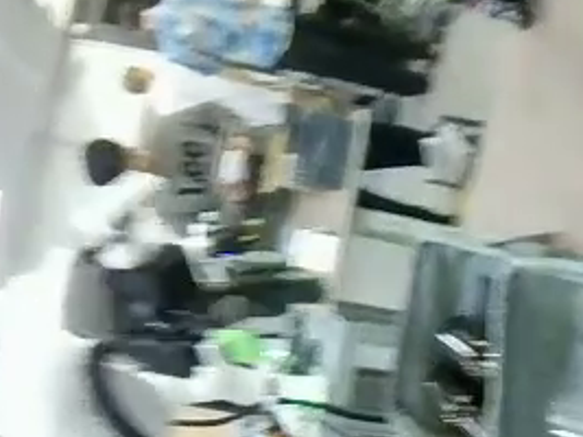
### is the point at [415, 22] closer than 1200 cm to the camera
yes

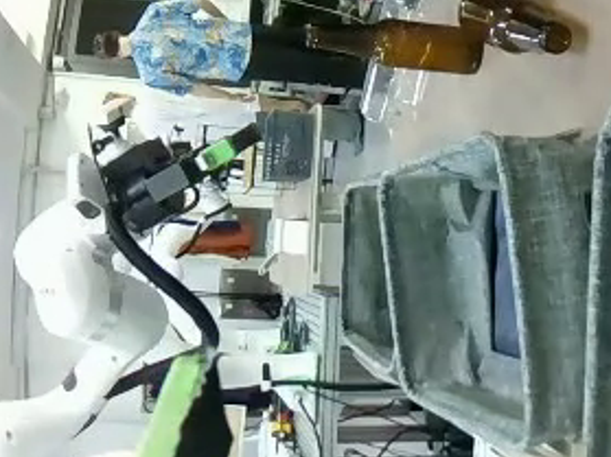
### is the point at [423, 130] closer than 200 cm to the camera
yes

